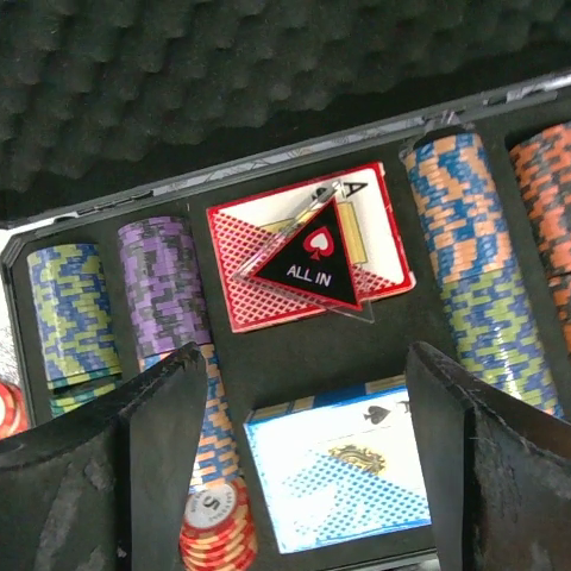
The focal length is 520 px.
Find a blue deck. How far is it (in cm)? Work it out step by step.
Location: (340, 476)
Endpoints: (323, 397), (354, 540)
Size in the image = sqrt((354 - 323)^2 + (540 - 397)^2) = 146 px
Real size: about 6.8 cm
Depth = focal length * real size / size in the image = 520 * 6.8 / 146 = 24.2 cm
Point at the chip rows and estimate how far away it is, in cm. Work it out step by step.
Location: (471, 273)
Endpoints: (441, 295), (520, 271)
Size in the image = sqrt((520 - 441)^2 + (295 - 271)^2) = 83 px
Real size: about 3.8 cm
Depth = focal length * real size / size in the image = 520 * 3.8 / 83 = 23.8 cm
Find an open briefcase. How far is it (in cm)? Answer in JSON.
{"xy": [215, 82], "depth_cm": 23.8}
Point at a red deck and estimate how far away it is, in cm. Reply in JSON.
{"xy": [239, 280], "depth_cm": 25.1}
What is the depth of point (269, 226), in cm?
25.6
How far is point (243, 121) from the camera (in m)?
0.26
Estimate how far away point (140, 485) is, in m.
0.09
